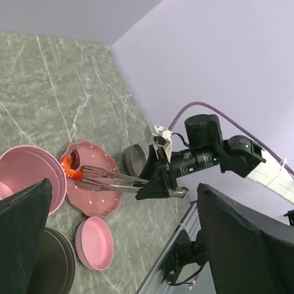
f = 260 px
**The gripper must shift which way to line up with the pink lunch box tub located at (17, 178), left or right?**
left

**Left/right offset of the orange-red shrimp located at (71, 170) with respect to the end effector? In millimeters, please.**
left 137

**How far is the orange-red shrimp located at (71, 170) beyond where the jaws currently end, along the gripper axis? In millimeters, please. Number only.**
255

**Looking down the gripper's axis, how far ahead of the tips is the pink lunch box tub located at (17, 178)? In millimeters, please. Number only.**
164

